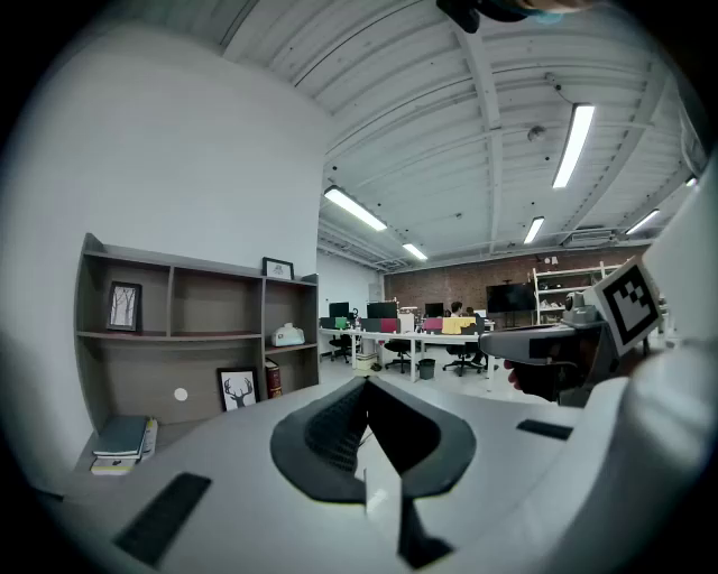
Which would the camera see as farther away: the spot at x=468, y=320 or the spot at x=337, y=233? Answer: Probably the spot at x=337, y=233.
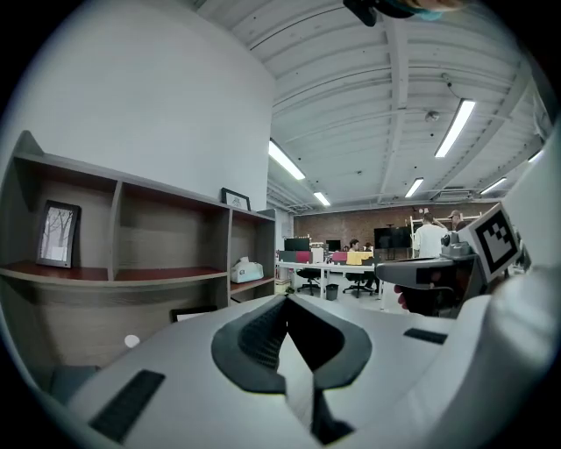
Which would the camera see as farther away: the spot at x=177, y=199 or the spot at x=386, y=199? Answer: Probably the spot at x=386, y=199.
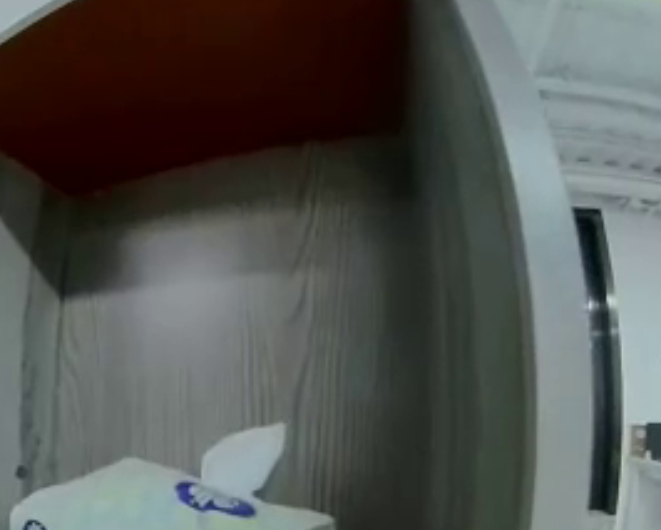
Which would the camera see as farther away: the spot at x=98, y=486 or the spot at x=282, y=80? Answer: Probably the spot at x=282, y=80.
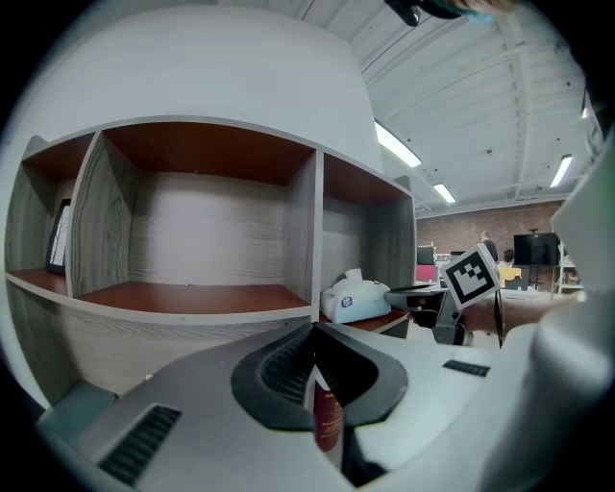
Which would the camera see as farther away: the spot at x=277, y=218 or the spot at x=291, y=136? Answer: Probably the spot at x=277, y=218.
